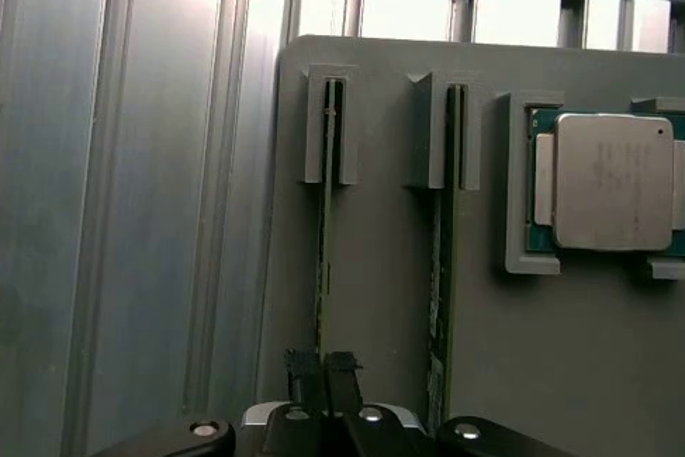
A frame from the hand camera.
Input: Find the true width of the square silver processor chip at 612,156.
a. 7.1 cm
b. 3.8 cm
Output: b
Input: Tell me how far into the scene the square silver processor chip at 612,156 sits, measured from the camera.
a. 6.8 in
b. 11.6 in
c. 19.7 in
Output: a
